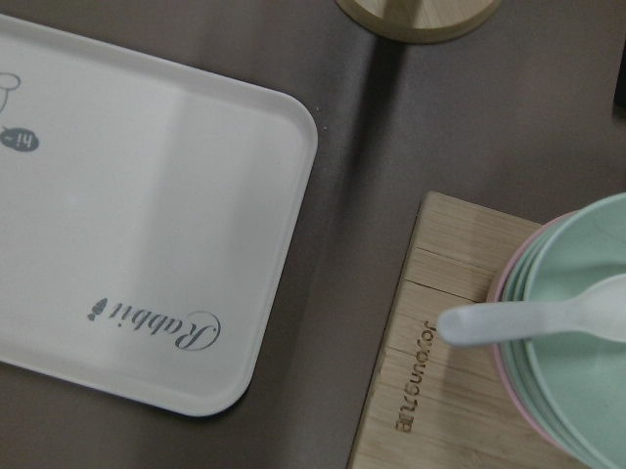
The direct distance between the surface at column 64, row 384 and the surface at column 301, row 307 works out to 163 mm.
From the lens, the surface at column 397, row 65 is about 330 mm away.
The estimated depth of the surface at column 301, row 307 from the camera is 304 mm.
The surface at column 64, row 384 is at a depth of 294 mm.
